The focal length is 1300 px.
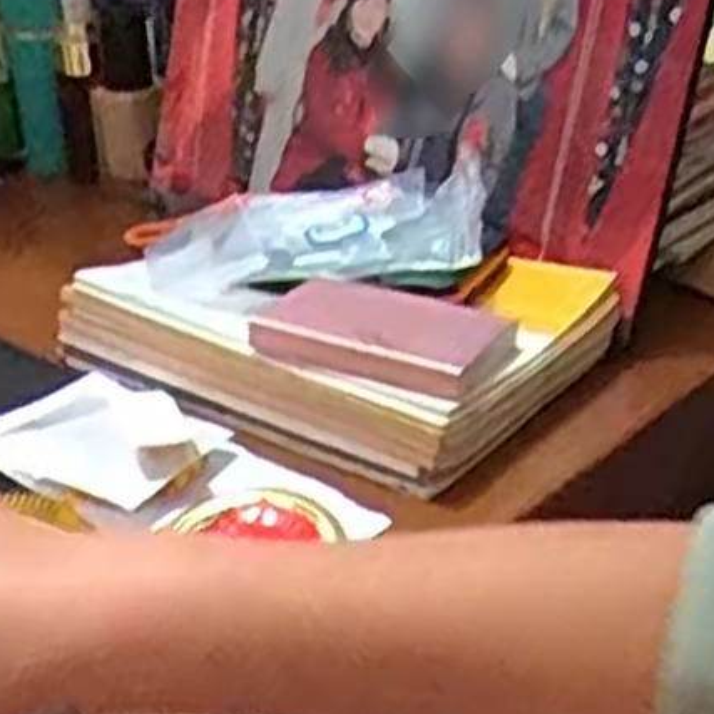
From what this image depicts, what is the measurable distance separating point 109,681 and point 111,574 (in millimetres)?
28

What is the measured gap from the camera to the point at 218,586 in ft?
1.101

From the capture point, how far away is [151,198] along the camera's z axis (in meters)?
0.748

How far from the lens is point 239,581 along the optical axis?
1.103ft

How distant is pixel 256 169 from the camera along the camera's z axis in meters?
0.693

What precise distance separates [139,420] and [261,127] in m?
0.227

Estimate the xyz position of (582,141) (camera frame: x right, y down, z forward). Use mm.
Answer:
(98, -94, 577)

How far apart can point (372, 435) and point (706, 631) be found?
0.202m

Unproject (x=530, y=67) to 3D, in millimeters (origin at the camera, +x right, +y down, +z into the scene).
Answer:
(78, -130, 596)

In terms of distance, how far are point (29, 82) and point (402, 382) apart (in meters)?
0.411

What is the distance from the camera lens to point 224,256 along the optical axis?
588mm

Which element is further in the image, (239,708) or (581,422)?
(581,422)

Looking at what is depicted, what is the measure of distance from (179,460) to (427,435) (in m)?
0.095

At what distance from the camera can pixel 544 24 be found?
590mm

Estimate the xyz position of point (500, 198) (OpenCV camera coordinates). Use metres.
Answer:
(0.066, -0.073, 0.610)

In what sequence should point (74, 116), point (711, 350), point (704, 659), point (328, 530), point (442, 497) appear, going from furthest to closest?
point (74, 116), point (711, 350), point (442, 497), point (328, 530), point (704, 659)

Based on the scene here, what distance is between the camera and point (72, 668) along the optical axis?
1.091 ft

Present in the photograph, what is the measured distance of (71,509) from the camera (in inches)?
19.02

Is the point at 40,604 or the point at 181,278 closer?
the point at 40,604

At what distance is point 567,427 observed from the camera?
21.41 inches

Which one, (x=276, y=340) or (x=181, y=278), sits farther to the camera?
(x=181, y=278)

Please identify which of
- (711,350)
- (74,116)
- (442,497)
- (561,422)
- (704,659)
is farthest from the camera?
(74,116)

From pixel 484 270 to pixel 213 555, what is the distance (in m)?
0.289
